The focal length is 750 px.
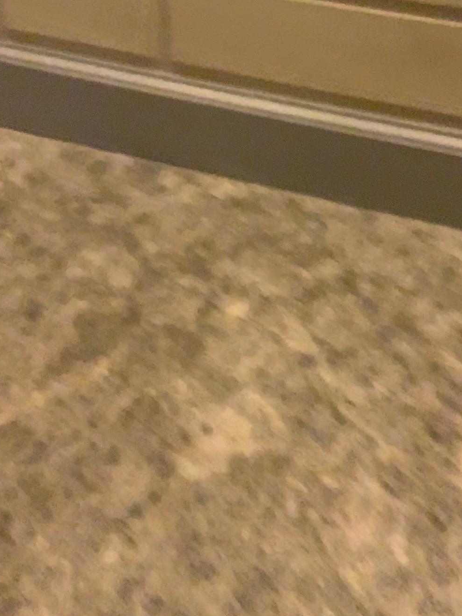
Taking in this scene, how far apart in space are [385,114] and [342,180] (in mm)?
254

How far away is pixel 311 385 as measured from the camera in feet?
5.90

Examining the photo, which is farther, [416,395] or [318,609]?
[416,395]

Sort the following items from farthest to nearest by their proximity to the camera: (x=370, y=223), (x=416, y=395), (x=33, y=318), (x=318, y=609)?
(x=370, y=223)
(x=33, y=318)
(x=416, y=395)
(x=318, y=609)

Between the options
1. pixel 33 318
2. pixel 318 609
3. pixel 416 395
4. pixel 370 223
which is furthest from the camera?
pixel 370 223

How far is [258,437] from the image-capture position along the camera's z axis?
65.7 inches

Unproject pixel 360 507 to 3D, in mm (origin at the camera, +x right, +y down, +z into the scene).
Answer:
(262, 403, 1537)

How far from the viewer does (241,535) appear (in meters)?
1.48

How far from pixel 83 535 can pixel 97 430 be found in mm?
258

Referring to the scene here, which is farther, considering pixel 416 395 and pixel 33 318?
pixel 33 318

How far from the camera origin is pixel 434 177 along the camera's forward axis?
7.49 ft

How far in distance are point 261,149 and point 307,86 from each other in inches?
9.9

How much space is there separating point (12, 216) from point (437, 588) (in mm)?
1568

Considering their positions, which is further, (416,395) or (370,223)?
(370,223)

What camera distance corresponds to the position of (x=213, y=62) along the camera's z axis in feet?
7.70

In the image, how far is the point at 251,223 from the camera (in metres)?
2.30

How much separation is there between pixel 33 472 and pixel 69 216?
3.10 feet

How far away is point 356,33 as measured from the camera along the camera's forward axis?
2137 mm

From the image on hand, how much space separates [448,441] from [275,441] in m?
0.39

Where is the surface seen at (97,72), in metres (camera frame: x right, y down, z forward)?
(-0.45, -0.78, 2.47)

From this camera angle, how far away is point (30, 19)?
8.13 feet

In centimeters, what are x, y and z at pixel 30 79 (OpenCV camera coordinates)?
(-69, -78, 256)

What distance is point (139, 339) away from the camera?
189 centimetres
